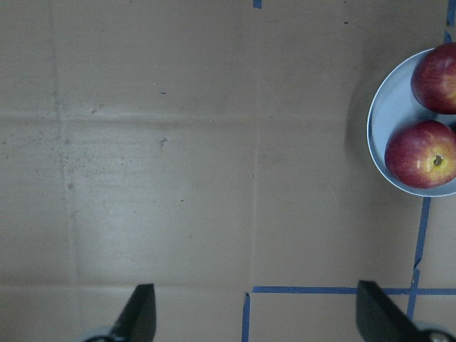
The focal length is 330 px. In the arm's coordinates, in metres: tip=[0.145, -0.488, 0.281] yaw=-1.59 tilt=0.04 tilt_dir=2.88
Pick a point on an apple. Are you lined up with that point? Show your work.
Apple: pixel (420, 152)
Where the gripper would land: (241, 186)
Offset right in the image ~ 0.196 m
Offset up in the image ~ 0.048 m
Image right, in the arm's axes = (cos(yaw), sin(yaw)) = (cos(-1.59), sin(-1.59)) = (-0.019, -1.000)
Image up, in the arm's axes = (-sin(yaw), cos(yaw)) = (1.000, -0.019)
Move = offset right * image right + offset up * image up = 0.196 * (-0.019, -1.000) + 0.048 * (1.000, -0.019) = (0.044, -0.197) m
Target = tip + move = (0.145, -0.488) + (0.044, -0.197) = (0.189, -0.685) m
Length of the move = sqrt(0.044**2 + (-0.197)**2) = 0.202 m
Lined up (within 0.02 m)? 0.202 >= 0.02, so no
